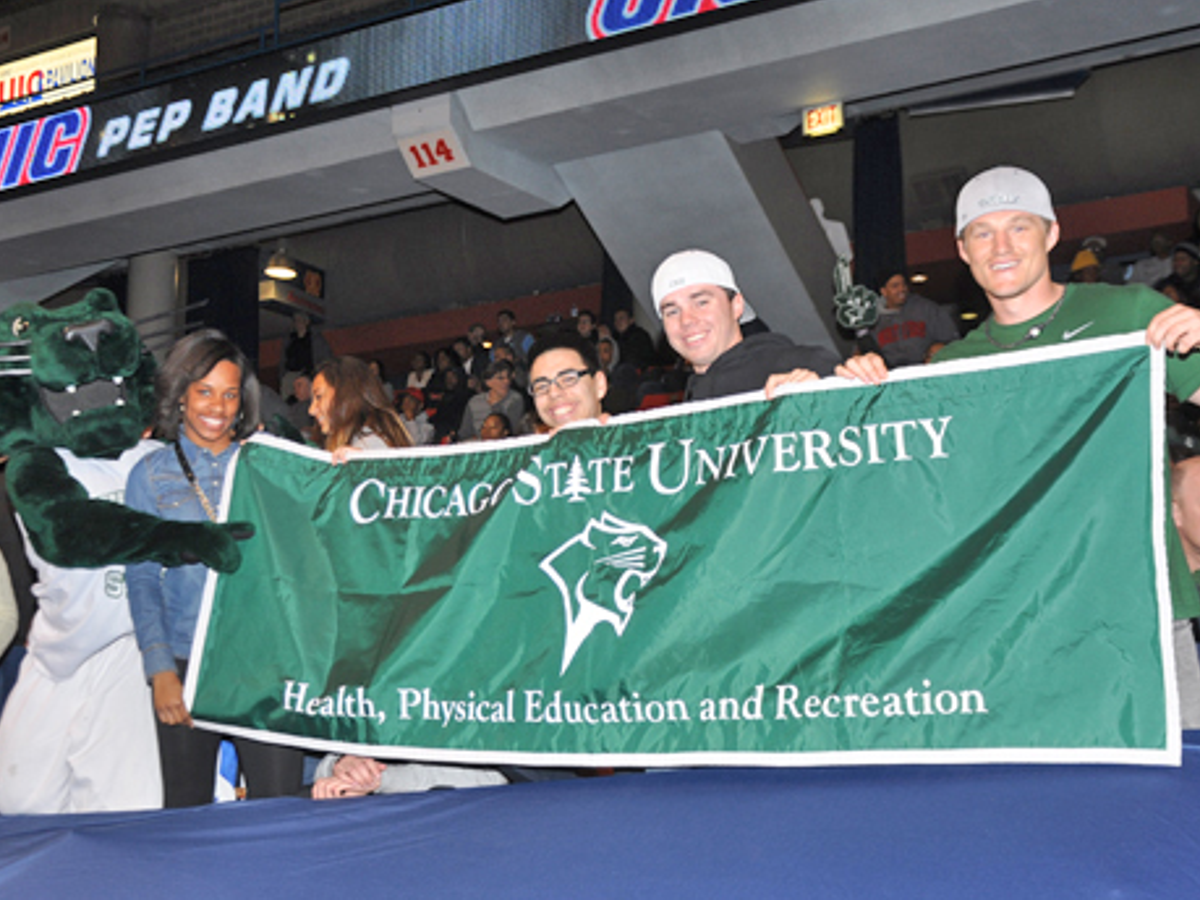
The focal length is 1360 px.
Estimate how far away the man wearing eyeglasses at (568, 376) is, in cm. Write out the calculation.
Edge pixels: (556, 333), (556, 431)
True size: about 27.0 cm
Size in the image = 431 - 333 = 98 px
Depth = focal length * true size / size in the image = 1360 * 27.0 / 98 = 374.7 cm
